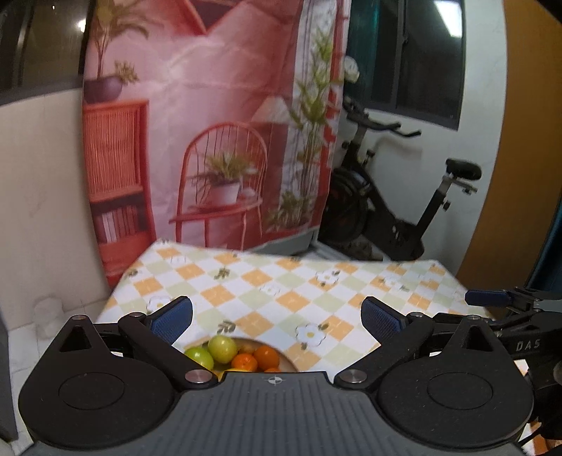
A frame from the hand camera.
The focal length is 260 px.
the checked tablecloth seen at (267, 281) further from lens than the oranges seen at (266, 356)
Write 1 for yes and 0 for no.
1
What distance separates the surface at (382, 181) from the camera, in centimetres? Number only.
162.8
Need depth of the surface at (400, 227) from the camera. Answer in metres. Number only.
1.234
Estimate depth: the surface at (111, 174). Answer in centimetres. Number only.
68.0
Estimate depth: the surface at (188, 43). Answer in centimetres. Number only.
65.6
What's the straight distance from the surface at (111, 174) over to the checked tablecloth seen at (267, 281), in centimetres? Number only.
57.5
